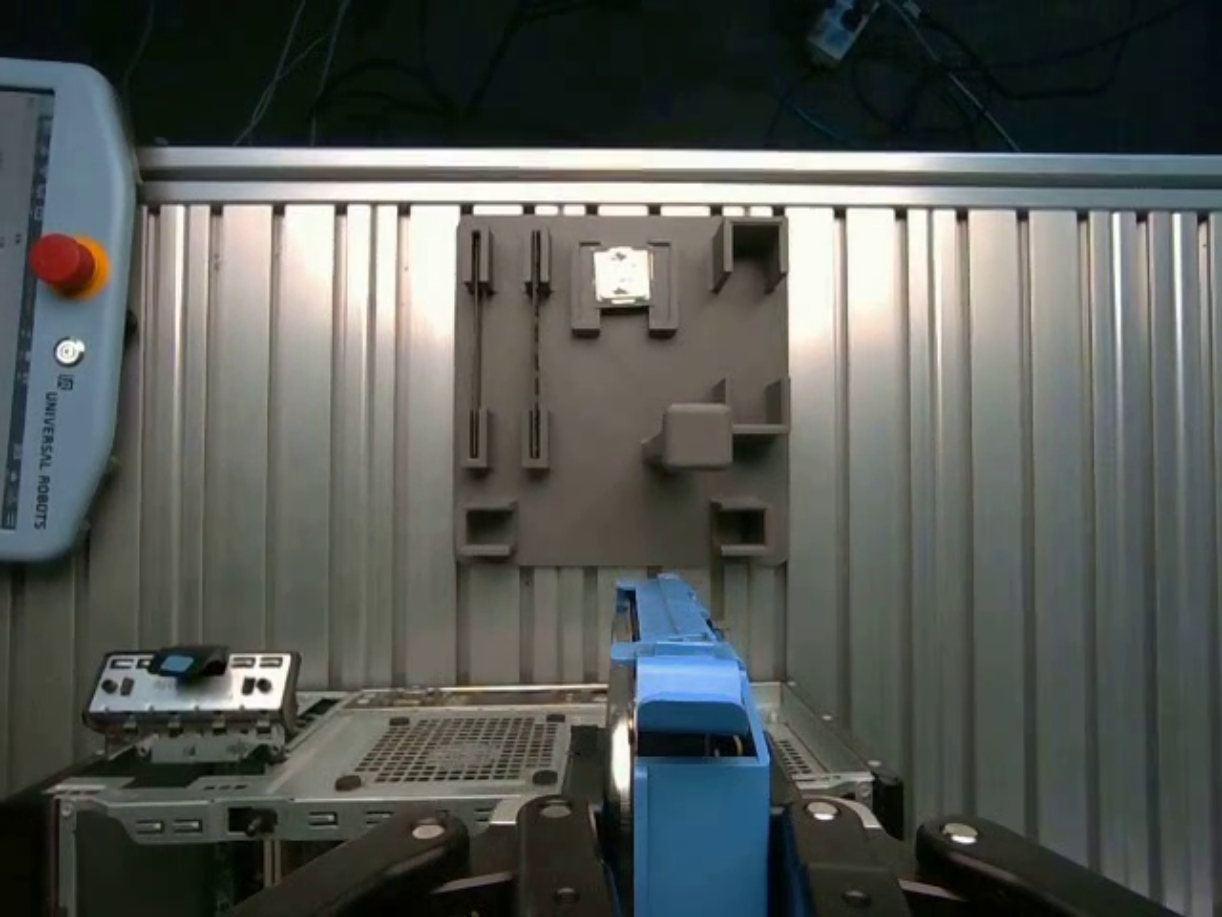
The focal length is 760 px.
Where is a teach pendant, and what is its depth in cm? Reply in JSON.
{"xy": [58, 308], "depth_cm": 43.8}
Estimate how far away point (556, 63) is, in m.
1.327
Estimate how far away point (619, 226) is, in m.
0.471
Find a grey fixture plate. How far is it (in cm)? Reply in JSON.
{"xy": [621, 383], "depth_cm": 47.0}
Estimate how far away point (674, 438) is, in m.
0.330
